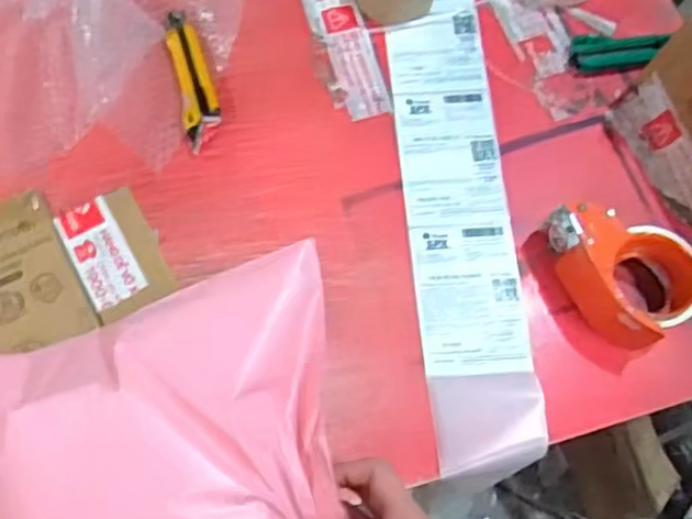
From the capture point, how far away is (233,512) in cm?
47.7

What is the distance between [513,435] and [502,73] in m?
0.386

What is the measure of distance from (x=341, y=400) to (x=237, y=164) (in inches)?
10.31

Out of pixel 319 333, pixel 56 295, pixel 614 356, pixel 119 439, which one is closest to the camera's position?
pixel 119 439

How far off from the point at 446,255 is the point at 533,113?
0.618ft

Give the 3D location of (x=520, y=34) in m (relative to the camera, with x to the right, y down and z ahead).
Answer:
(0.180, -0.235, 0.840)

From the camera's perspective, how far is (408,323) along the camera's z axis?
0.693m

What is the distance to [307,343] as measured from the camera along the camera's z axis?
1.743 ft

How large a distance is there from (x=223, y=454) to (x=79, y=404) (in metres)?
0.109

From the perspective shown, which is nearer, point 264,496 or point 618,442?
point 264,496

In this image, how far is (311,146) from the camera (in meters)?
0.764

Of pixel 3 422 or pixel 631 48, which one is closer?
pixel 3 422

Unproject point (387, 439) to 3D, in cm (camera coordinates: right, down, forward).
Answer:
(3.6, 16.6, 65.7)

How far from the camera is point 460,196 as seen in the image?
764 mm

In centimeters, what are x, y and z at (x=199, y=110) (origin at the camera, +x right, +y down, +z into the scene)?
(-15.2, -14.9, 74.8)

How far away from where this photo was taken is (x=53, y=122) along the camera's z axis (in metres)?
0.740

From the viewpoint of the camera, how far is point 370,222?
735mm

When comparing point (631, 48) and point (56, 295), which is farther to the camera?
point (631, 48)

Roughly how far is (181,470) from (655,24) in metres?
0.715

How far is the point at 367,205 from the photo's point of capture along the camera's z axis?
0.743 meters

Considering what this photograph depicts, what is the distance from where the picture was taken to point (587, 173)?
77.7 cm

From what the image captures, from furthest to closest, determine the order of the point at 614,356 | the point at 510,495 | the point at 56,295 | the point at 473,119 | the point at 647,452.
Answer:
the point at 510,495 > the point at 647,452 > the point at 473,119 > the point at 614,356 > the point at 56,295

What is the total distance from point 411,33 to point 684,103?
0.278 metres
